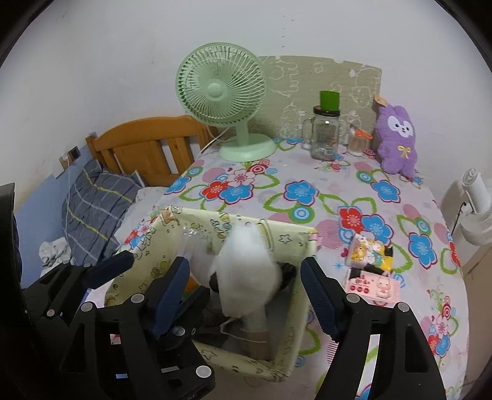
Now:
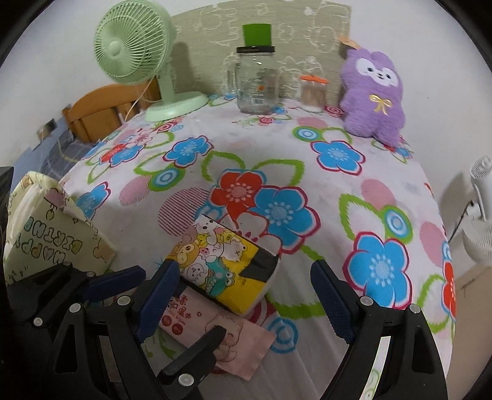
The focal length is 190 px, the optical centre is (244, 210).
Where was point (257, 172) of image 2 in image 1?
[355, 207]
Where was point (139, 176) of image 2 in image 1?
[275, 212]
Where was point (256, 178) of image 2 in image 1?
[356, 211]
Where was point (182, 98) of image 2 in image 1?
[256, 141]
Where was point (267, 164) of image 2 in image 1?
[356, 201]
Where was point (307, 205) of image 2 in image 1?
[385, 223]
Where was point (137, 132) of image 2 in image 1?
[229, 172]
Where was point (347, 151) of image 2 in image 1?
[390, 187]
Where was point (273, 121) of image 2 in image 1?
[340, 167]
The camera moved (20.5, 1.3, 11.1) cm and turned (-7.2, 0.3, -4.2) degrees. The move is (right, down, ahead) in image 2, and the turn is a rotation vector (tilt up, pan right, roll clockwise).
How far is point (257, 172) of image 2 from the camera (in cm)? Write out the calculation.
In image 1: (355, 207)
Lens distortion: too large to triangulate
Estimated depth ≈ 21.9 cm
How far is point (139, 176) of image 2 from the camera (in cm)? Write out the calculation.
In image 1: (275, 212)
Lens distortion: too large to triangulate
Estimated depth ≈ 23.6 cm
